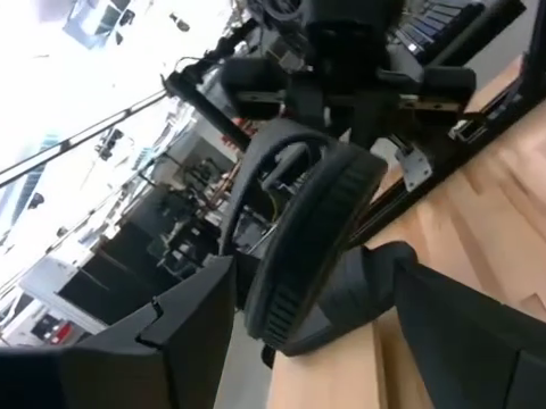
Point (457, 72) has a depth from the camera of 25 centimetres.
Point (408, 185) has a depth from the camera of 61 centimetres.
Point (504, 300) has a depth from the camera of 35 centimetres.
